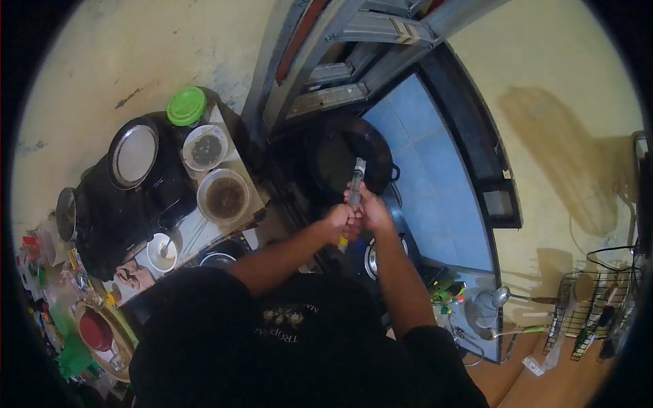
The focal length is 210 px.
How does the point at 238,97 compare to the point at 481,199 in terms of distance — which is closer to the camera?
the point at 481,199

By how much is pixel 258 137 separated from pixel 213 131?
0.871ft

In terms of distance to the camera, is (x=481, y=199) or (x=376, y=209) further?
(x=481, y=199)

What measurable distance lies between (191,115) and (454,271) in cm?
114.8

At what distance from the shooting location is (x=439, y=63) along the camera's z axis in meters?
0.461

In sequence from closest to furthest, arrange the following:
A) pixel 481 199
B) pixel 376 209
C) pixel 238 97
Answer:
1. pixel 376 209
2. pixel 481 199
3. pixel 238 97

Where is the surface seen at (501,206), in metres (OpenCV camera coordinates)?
(0.563, 0.006, 0.540)

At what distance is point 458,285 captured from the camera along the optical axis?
0.695 meters

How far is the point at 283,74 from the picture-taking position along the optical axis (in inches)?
15.86

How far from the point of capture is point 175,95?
1.408ft

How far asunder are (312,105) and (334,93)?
0.105m

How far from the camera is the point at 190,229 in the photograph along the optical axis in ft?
1.823

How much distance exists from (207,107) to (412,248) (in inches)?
41.48

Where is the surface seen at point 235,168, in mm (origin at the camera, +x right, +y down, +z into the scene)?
(-322, -119, 630)

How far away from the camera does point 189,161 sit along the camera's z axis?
0.528m

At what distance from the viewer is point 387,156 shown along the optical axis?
28.61 inches

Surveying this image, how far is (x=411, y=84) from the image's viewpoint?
21.56 inches

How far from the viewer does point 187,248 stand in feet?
1.788

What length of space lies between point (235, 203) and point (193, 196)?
0.145 meters

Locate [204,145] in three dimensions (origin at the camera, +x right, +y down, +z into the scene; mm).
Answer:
(-406, -186, 549)

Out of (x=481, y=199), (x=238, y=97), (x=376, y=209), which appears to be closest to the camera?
(x=376, y=209)

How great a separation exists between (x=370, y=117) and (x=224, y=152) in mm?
555
